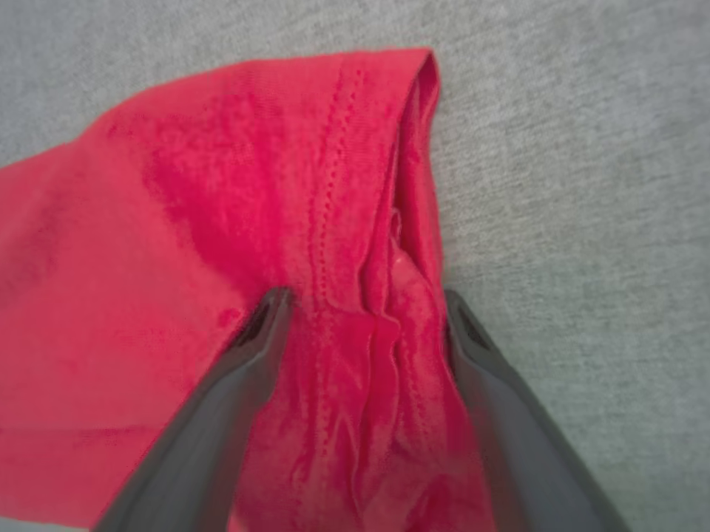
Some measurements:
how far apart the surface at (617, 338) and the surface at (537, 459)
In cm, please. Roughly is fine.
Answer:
4 cm
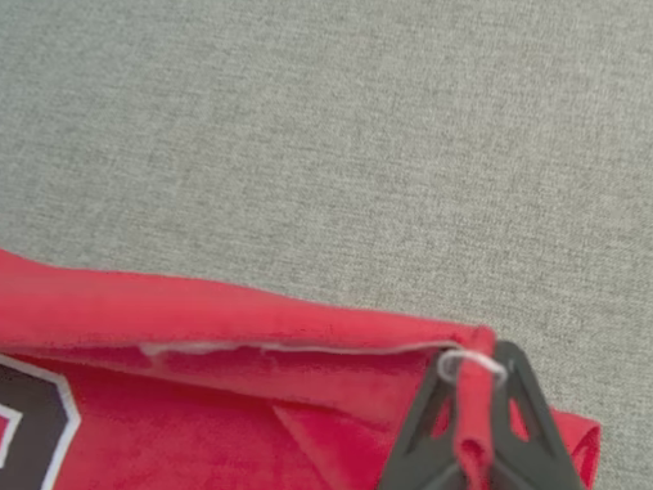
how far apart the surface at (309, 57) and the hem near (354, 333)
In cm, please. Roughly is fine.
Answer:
11 cm
